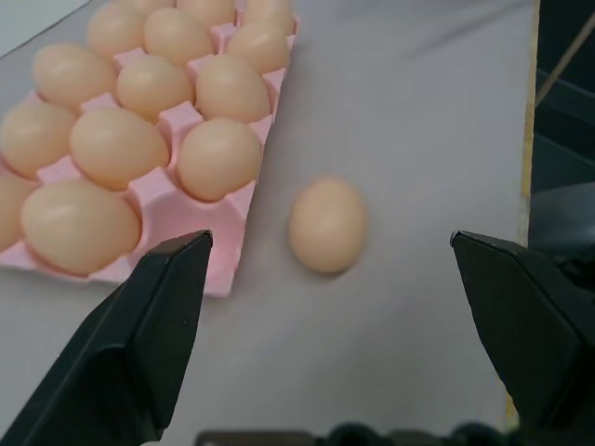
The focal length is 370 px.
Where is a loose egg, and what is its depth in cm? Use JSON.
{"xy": [325, 225], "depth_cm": 15.7}
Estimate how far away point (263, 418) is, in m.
0.14
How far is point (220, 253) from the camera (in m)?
0.17
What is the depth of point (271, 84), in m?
0.21
